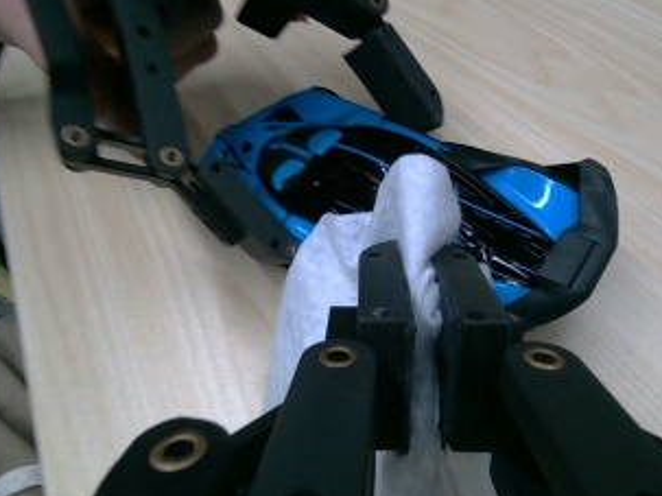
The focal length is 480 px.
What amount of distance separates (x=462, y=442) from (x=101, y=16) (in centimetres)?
14.6

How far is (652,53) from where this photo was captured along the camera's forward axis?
207mm

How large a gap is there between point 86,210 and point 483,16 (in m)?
0.217

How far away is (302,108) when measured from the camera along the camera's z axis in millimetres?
186

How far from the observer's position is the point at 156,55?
0.133m

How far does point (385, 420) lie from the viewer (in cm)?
7.8

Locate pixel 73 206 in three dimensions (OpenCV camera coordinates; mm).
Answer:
(-109, -18, 210)

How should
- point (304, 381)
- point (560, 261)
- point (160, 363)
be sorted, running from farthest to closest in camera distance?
point (160, 363) > point (560, 261) > point (304, 381)

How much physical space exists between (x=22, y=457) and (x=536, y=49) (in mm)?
314

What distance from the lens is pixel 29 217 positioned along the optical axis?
209 mm

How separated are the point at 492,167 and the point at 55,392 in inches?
6.11

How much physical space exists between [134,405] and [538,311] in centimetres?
12.1

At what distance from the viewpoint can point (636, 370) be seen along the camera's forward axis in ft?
0.421

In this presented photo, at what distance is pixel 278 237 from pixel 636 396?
0.111 m

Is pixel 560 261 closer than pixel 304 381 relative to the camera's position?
No

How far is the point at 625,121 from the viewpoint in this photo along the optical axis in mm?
185

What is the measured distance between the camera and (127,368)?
0.519 ft

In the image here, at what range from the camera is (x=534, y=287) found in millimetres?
119

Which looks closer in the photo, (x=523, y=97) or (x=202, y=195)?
(x=202, y=195)

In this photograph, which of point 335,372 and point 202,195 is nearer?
point 335,372

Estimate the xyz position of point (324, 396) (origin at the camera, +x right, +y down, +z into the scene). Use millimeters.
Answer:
(-1, 19, 62)

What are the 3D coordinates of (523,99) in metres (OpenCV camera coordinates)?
(0.085, -0.066, 0.203)

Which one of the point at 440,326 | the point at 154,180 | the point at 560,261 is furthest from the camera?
the point at 154,180
